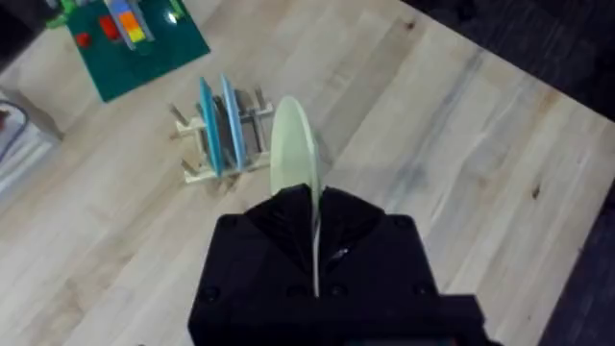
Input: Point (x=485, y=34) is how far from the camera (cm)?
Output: ~156.4 cm
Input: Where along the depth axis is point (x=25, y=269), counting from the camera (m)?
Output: ~0.419 m
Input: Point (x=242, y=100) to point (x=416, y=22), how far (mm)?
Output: ~280 mm
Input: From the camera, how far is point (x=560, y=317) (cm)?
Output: ~123.0 cm
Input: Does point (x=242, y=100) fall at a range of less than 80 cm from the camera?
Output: yep
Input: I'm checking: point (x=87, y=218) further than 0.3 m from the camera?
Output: yep
